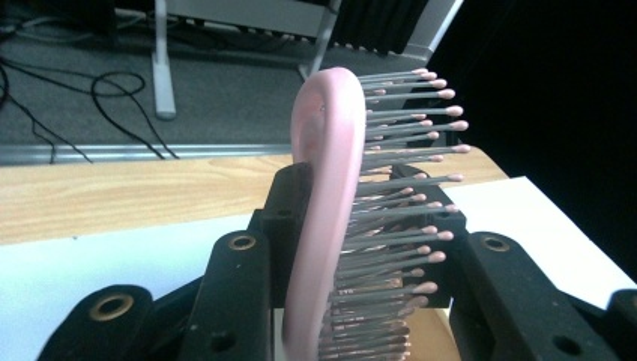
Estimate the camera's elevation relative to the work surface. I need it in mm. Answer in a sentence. It's 264mm up.
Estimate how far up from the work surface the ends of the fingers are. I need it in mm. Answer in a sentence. The tips are 186mm up.
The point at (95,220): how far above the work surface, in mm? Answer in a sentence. Its height is 0mm.
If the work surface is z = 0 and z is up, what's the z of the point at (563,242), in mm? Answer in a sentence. Its height is 15mm.
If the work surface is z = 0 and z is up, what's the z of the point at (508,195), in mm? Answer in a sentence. Its height is 16mm.
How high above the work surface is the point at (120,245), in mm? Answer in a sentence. Its height is 18mm.
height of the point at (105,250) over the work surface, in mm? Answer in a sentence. It's 19mm up.
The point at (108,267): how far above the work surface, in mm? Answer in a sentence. It's 19mm up.
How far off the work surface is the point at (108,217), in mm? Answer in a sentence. Its height is 0mm.
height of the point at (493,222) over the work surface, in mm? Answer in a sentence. It's 15mm up.
